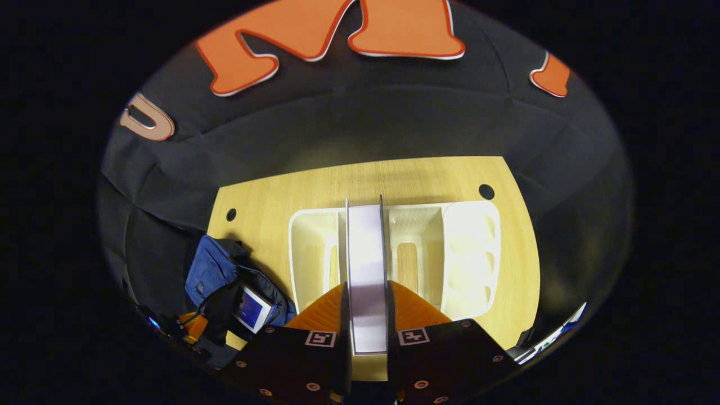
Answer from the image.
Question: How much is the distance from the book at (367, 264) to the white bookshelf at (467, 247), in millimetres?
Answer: 186

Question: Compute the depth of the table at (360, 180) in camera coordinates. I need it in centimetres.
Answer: 49.7

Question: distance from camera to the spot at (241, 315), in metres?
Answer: 0.325

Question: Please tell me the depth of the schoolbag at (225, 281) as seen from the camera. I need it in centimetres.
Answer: 31.7

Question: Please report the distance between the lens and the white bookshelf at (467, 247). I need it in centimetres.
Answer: 23.7

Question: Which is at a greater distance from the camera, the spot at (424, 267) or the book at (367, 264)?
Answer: spot at (424, 267)

